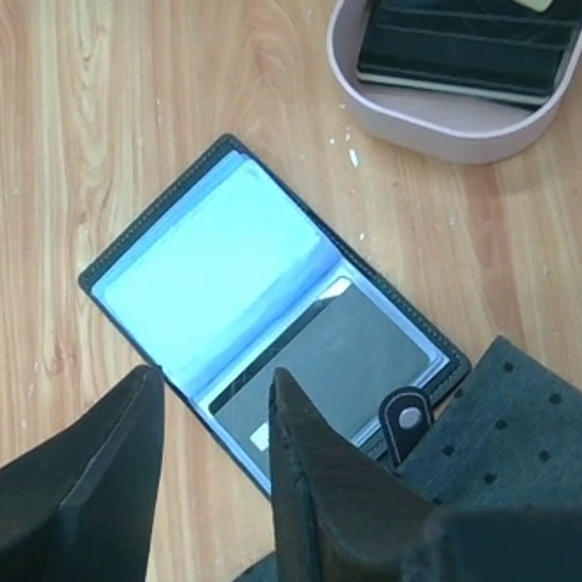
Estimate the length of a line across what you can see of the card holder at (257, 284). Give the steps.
Real size ~ 10.2 cm
Edge pixels: (195, 414), (356, 253)
Apparent size = sqrt((356 - 195)**2 + (414 - 253)**2) = 228 px
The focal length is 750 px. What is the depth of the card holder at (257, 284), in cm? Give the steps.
Distance = focal length * real size / apparent size = 750 * 10.2 / 228 = 33.6 cm
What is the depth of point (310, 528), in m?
0.074
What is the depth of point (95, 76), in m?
0.393
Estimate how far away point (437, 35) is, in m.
0.337
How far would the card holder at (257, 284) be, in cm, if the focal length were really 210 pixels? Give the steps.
Distance = focal length * real size / apparent size = 210 * 10.2 / 228 = 9.4 cm
